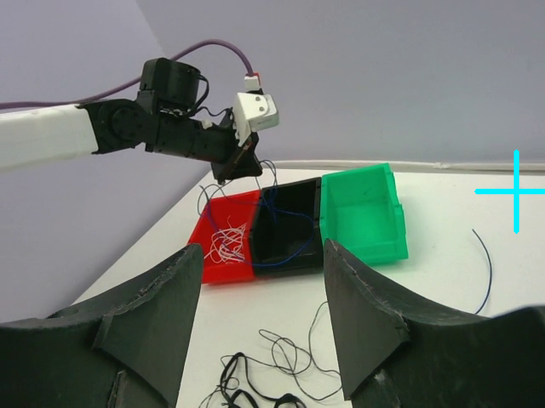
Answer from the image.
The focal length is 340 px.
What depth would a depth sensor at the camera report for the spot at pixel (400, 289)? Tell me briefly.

Looks like 91 mm.

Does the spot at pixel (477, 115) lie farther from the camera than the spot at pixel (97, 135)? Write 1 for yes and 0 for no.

1

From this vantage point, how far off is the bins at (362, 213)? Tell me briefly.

Somewhere near 616 mm.

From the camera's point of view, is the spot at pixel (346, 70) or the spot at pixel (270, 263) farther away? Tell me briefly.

The farther one is the spot at pixel (346, 70).

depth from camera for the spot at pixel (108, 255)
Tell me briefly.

781 mm or so.

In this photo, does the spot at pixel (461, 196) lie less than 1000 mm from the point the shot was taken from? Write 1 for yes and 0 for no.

1

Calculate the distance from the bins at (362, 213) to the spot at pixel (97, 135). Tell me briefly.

It's about 443 mm.

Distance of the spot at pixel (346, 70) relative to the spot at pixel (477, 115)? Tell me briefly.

The distance is about 252 mm.

